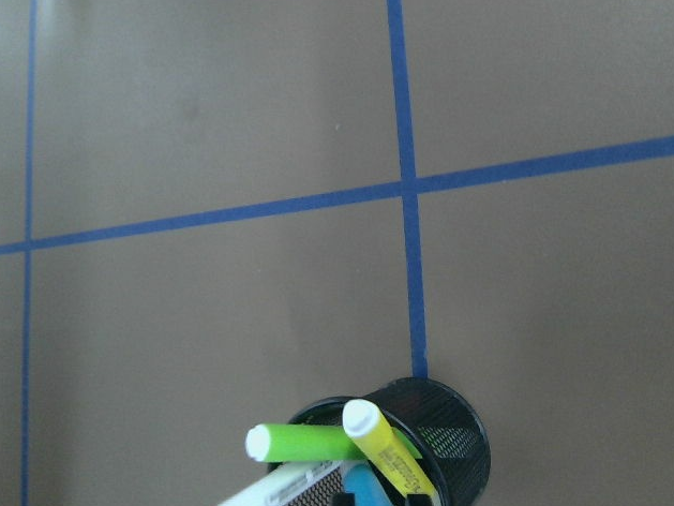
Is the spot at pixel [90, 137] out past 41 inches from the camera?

no

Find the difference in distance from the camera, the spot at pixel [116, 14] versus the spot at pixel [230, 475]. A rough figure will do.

~4 inches

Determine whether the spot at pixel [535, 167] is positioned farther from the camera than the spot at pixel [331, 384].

no

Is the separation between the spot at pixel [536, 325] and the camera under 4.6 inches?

no

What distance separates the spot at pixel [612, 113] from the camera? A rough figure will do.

~11 inches

